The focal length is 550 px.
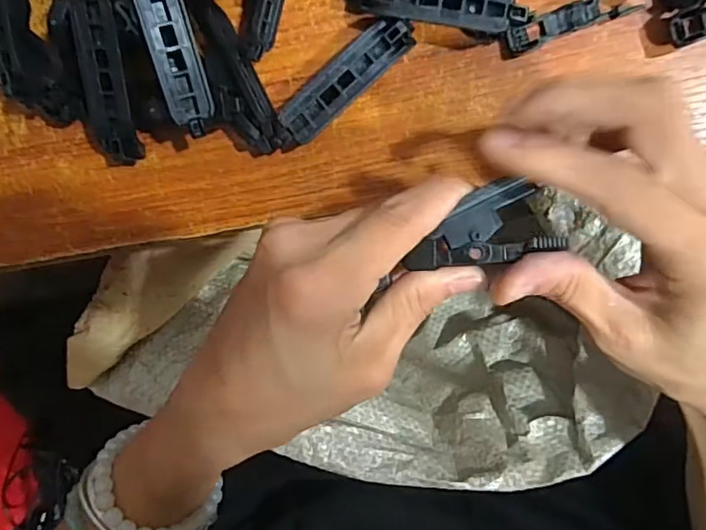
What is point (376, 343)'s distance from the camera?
184 millimetres

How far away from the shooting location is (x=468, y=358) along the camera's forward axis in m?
0.40

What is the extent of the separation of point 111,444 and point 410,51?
0.22m

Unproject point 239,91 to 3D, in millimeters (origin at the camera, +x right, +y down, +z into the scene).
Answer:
(-49, -76, 238)

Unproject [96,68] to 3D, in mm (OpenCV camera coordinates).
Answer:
(-110, -84, 234)

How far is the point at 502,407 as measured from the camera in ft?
1.20

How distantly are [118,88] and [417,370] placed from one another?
28.9 cm

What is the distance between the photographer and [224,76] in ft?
0.77

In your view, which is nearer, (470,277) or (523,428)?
(470,277)

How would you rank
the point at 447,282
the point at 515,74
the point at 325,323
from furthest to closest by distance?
the point at 515,74 → the point at 447,282 → the point at 325,323

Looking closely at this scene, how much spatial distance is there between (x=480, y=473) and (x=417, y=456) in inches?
1.49

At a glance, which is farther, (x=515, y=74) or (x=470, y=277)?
(x=515, y=74)

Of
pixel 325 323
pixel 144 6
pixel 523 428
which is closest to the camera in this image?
pixel 325 323

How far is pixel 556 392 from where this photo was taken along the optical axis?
1.187 feet

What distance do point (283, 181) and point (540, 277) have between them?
0.427 ft

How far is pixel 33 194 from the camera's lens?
27.0cm

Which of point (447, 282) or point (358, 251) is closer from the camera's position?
point (358, 251)

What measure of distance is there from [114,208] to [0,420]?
463 millimetres

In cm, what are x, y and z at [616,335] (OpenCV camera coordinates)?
(8.9, 2.4, 18.6)

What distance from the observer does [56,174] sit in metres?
0.27

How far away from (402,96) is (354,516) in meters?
0.25

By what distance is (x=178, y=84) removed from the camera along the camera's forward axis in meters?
0.22

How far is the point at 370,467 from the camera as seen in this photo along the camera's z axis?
32.5 centimetres
